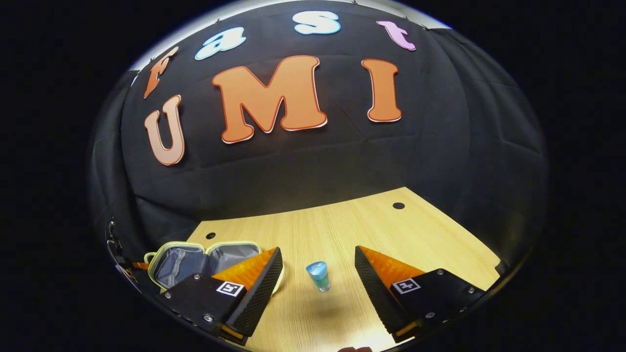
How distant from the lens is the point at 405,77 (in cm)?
41.7

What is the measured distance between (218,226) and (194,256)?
265mm

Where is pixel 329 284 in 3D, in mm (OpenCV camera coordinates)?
(40, 291, 307)

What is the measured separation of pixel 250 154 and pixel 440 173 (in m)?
0.978

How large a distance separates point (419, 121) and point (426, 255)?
1.978 feet

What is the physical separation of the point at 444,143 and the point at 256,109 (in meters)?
0.890

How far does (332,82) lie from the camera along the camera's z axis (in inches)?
16.55

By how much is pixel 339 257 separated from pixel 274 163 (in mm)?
422

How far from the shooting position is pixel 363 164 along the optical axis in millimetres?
612

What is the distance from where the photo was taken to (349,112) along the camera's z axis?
0.489 metres

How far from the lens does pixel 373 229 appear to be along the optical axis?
19.99 inches

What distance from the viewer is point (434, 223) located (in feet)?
1.465

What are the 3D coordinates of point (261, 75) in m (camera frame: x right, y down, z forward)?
(-0.164, -0.378, 0.371)

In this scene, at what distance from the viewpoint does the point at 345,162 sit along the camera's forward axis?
23.41 inches

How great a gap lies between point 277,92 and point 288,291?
658mm

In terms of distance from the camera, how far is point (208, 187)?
21.85 inches

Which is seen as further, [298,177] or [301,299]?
[298,177]

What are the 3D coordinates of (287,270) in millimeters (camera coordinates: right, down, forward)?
(-76, 301, 391)

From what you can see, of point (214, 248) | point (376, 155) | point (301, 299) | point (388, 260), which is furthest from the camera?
point (376, 155)

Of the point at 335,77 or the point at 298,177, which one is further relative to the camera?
the point at 298,177

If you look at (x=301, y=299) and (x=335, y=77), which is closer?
(x=301, y=299)

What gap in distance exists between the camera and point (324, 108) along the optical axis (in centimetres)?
46.9

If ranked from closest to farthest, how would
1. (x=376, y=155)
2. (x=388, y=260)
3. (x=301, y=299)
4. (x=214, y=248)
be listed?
(x=388, y=260) < (x=301, y=299) < (x=214, y=248) < (x=376, y=155)
